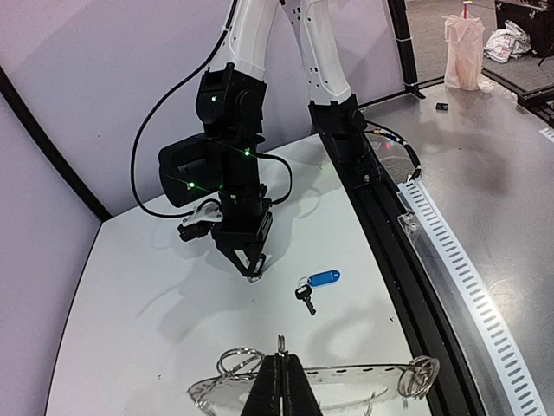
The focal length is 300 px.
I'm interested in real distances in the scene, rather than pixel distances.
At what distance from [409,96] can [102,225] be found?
96.4cm

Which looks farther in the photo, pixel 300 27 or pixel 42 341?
pixel 42 341

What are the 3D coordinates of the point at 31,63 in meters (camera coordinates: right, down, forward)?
(-0.636, -0.384, 0.535)

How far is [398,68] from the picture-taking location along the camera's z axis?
0.67m

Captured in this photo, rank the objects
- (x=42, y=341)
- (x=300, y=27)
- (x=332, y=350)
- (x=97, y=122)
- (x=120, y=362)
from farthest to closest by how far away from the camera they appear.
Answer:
(x=97, y=122)
(x=42, y=341)
(x=120, y=362)
(x=300, y=27)
(x=332, y=350)

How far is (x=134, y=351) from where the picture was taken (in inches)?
17.58

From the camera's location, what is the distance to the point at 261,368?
8.1 centimetres

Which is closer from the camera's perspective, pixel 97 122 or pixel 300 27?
pixel 300 27

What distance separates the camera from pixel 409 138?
0.57 m

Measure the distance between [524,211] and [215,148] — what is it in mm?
465

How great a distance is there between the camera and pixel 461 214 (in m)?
0.40

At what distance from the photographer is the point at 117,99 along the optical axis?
0.65 meters

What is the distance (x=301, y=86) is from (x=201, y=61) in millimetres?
251

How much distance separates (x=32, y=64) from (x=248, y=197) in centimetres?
72.0

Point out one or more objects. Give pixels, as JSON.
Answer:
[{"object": "keyring", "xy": [325, 278]}]

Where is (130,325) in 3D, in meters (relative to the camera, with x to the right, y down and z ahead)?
(-0.273, 0.220, 0.495)

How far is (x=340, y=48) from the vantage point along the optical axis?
63.1cm

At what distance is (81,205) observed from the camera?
0.80 meters
